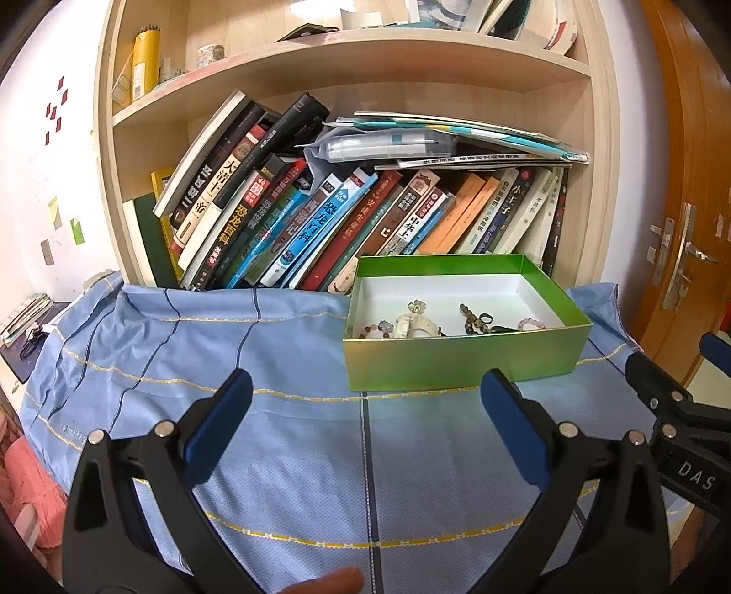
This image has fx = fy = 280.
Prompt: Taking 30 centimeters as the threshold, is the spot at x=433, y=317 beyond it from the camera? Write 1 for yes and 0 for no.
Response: 1

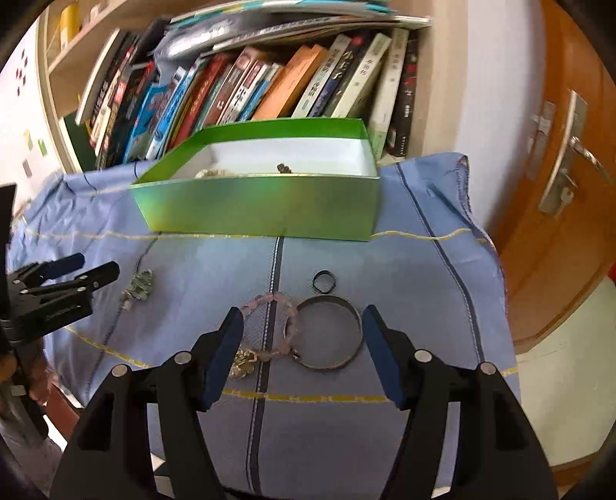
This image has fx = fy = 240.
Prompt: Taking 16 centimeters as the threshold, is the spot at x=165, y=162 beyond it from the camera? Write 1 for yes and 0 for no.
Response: 1

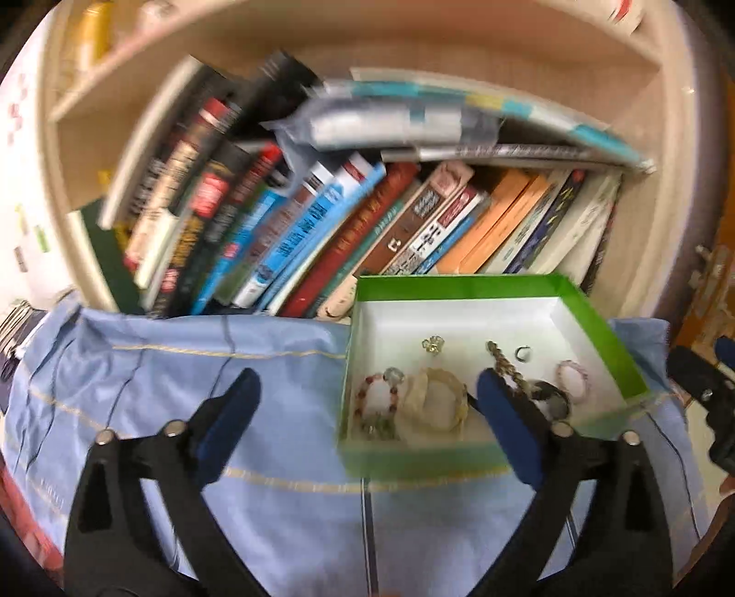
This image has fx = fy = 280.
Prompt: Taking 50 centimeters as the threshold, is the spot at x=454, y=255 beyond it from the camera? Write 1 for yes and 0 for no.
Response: 0

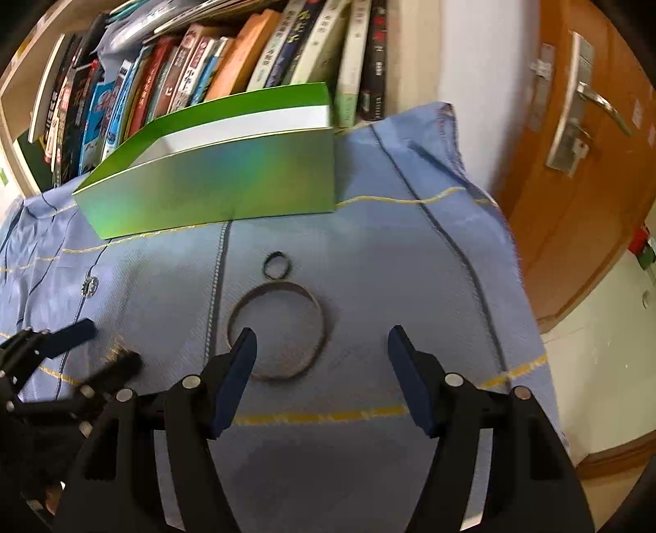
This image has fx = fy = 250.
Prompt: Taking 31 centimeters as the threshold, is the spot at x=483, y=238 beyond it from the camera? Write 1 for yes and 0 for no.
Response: 0

